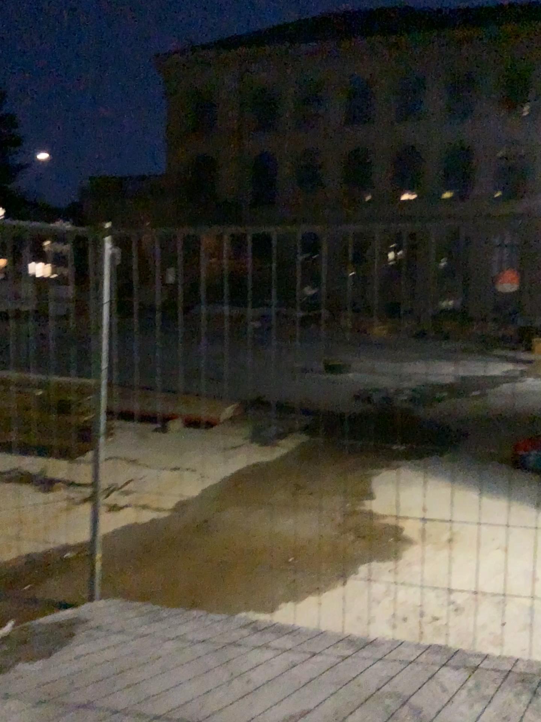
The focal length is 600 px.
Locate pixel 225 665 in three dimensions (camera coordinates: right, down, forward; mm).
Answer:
(-163, 1158, 2225)

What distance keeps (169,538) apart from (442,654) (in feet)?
7.46

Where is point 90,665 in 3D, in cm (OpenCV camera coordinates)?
(-68, 118, 227)

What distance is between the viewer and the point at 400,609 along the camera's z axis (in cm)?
316

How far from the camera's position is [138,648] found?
237cm

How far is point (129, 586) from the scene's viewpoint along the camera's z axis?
134 inches

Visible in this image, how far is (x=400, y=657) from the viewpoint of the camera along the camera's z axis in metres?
2.29

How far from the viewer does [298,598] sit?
3297 mm

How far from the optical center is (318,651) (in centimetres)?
234

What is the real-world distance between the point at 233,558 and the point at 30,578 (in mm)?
1189

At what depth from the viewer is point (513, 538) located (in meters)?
4.10

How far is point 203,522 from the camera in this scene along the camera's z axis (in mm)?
4402

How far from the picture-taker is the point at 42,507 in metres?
4.40

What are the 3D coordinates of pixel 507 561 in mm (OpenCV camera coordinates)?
(1497, 1309, 3777)
